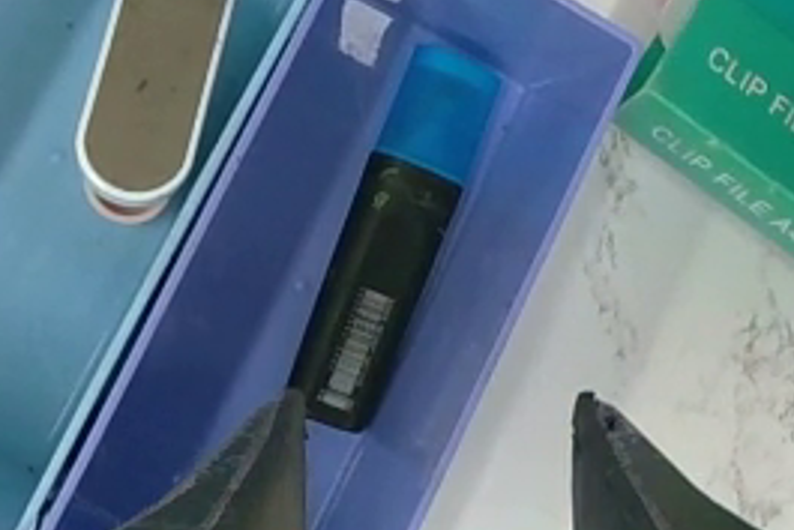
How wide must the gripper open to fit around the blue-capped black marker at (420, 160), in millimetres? roughly 25 mm
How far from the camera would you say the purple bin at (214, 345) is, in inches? roughly 12.4 in
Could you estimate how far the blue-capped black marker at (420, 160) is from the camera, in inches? roughly 12.4 in
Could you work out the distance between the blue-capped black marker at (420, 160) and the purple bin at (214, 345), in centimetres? roughly 7.5 cm
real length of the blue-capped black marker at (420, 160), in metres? roughly 0.106 m
